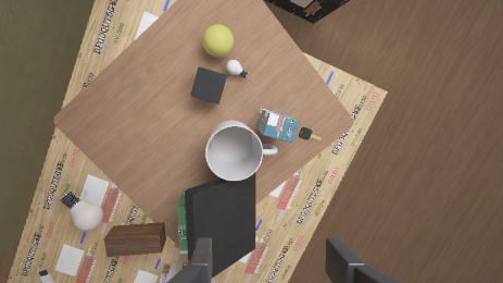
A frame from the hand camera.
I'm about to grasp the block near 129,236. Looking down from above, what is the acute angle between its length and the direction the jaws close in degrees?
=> 3 degrees
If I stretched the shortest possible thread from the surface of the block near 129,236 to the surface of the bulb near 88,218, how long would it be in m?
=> 0.022 m
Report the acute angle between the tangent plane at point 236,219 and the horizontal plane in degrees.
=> 42 degrees
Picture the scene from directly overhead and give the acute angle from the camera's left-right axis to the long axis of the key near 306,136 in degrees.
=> 22 degrees
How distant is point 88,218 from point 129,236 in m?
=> 0.078 m
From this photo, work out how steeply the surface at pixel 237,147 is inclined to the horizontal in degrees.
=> 0 degrees
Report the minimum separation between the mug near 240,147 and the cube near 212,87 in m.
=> 0.033 m
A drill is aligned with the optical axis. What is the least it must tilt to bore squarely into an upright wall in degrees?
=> 76 degrees
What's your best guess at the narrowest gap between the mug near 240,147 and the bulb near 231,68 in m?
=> 0.074 m
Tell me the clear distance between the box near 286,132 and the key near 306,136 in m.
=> 0.035 m
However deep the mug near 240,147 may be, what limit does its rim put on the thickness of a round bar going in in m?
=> 0.084 m
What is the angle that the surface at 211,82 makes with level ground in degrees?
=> 0 degrees
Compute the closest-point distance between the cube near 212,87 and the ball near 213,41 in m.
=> 0.023 m
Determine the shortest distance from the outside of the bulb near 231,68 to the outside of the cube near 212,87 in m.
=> 0.006 m
